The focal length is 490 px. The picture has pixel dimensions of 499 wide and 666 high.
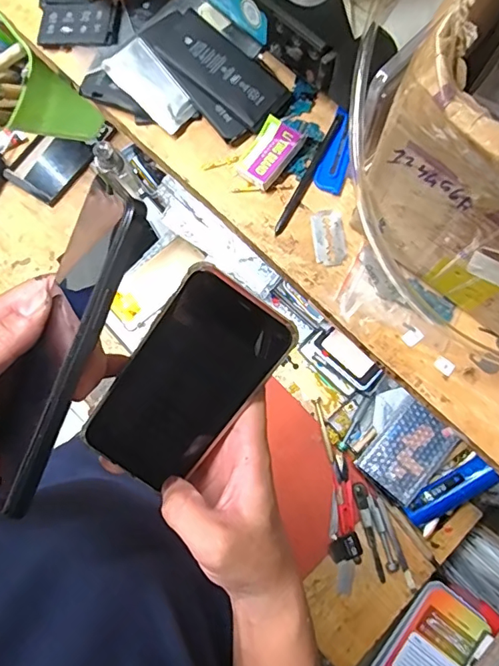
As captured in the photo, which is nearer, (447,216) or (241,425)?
(447,216)

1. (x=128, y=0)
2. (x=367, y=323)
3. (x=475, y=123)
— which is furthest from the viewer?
(x=128, y=0)

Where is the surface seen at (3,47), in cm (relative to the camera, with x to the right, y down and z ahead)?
(-23.1, -26.7, 46.0)

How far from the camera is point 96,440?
0.329m

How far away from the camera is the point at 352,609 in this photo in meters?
0.651

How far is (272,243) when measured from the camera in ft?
1.158

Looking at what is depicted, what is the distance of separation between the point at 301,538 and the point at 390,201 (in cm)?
53.0

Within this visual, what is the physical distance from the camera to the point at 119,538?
1.112 feet

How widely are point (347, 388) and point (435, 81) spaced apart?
0.552 metres

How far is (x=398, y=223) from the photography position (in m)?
0.301

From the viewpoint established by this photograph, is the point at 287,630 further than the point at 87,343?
Yes

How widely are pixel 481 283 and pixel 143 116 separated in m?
0.271

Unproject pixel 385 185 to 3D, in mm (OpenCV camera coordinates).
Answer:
(78, -85, 282)

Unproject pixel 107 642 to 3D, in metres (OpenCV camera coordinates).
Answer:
(-0.075, 0.164, 0.260)

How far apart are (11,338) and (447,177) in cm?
22.6

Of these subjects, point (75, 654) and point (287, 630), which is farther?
point (287, 630)

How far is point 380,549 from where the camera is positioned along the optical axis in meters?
0.664

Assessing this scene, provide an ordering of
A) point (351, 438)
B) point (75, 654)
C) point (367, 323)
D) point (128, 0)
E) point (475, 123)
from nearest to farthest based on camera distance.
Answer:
point (475, 123) → point (75, 654) → point (367, 323) → point (128, 0) → point (351, 438)

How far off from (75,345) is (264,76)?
263 millimetres

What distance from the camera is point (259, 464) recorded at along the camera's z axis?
303mm

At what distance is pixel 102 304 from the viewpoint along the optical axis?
202 millimetres

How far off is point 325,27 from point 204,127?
110mm

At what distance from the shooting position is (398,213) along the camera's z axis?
0.960ft
